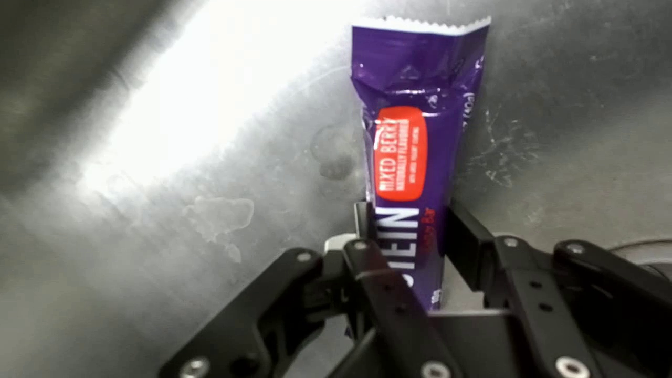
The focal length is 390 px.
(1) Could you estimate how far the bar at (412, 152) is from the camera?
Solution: 138 mm.
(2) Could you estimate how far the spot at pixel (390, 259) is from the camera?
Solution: 153 mm.
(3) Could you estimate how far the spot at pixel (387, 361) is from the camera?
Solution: 80 mm.
